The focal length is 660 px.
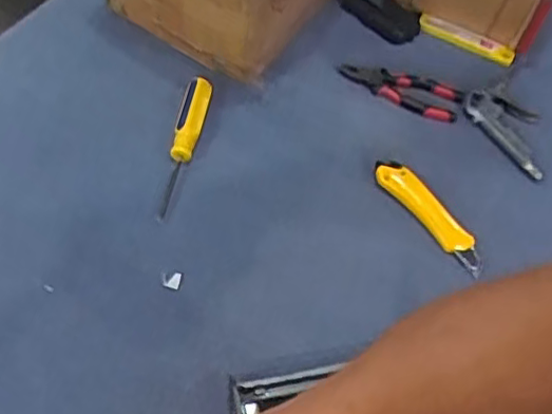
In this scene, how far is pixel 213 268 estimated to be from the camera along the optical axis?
68.0 cm

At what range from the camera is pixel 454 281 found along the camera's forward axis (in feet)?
2.327

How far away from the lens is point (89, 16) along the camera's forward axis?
904 mm

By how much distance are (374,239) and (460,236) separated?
0.311 feet

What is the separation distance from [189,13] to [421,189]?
335 millimetres

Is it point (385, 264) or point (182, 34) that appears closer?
point (385, 264)

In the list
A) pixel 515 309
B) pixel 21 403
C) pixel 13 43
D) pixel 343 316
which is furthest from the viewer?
pixel 13 43

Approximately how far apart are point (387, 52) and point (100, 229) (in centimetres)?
42.6

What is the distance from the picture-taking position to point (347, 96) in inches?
32.70

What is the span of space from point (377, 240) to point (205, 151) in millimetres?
223

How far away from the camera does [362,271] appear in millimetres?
701

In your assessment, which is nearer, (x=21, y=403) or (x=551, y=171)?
(x=21, y=403)

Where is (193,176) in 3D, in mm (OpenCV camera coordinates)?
(-95, -35, 752)

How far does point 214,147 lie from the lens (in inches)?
30.44

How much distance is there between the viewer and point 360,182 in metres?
0.755

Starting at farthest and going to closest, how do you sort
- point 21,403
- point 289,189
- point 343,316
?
point 289,189 > point 343,316 > point 21,403

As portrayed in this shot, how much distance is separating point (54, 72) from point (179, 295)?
33.5 cm

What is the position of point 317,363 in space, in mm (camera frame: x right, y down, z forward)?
(40, 154, 649)

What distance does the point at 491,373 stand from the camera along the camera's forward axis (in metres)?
0.325

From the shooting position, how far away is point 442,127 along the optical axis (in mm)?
792

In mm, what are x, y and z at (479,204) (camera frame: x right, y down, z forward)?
(230, -3, 755)

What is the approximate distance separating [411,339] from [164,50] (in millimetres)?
598
